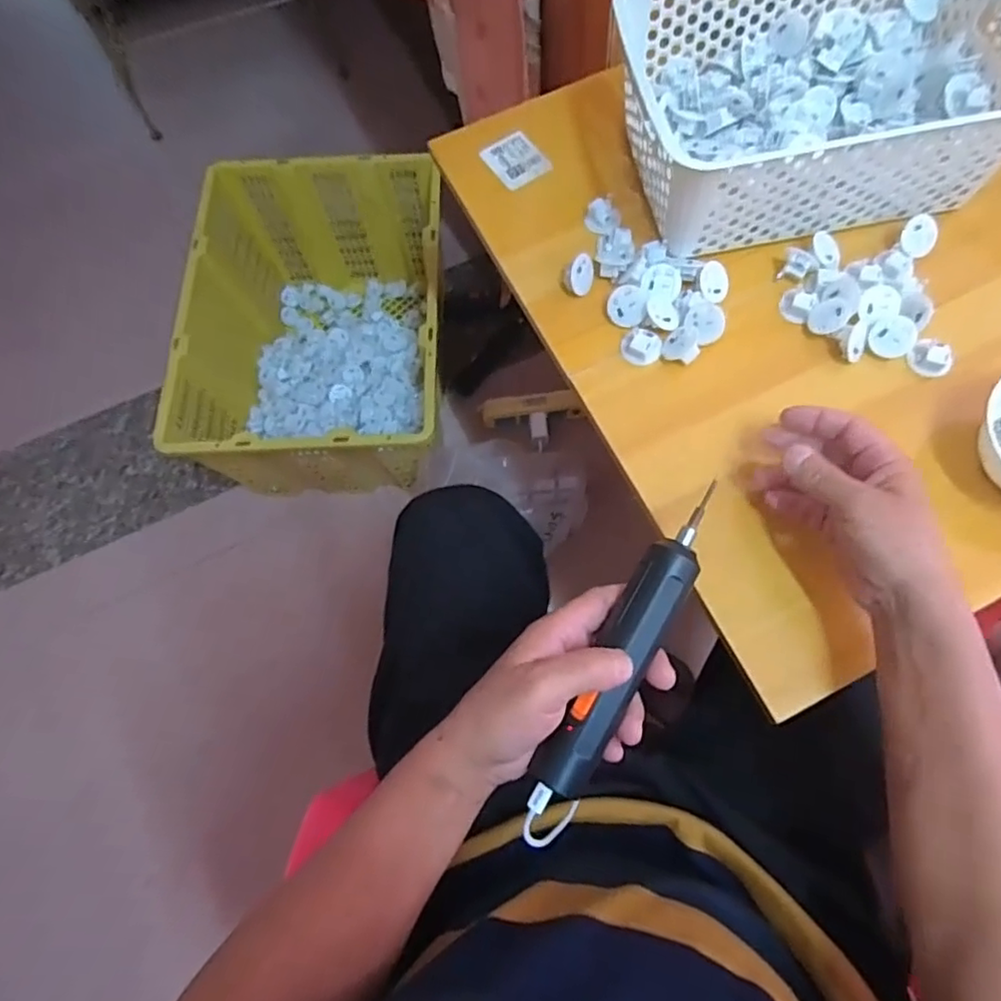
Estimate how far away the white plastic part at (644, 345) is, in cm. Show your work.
Opposite edges: (620, 347), (662, 347)
True size across the line of sight ≈ 3.5 cm
Apparent size = 662 - 620 = 42 px
Focal length ≈ 620 px
Distance = focal length × true size / apparent size = 620 × 3.5 / 42 = 51.7 cm
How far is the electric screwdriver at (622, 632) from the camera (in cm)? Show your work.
Opposite edges: (712, 482), (525, 840)
True size across the line of sight ≈ 24.8 cm
Apparent size = √((712 - 525)² + (840 - 482)²) = 404 px
Distance = focal length × true size / apparent size = 620 × 24.8 / 404 = 38.1 cm
